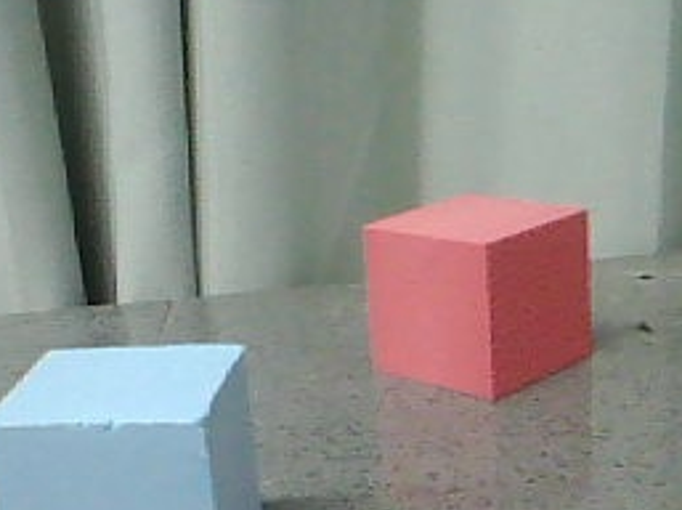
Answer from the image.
If I flick the smooth block located at (120, 455) sideways toward whichever left-or-right border of the image is closest, does it go left or right?
A: left B: right
Answer: A
Scanning the photo from top to bottom, do you reach the smooth block located at (120, 455) after the red cube located at (478, 277)?
A: no B: yes
Answer: B
If the smooth block located at (120, 455) is nudged a bit to the right in the camera view, does the horizontal gap between it and the red cube located at (478, 277) shrink?
A: yes B: no
Answer: A
Which way, left or right, should the robot turn its wrist to bring the red cube located at (478, 277) to the middle of the picture?
A: left B: right
Answer: B
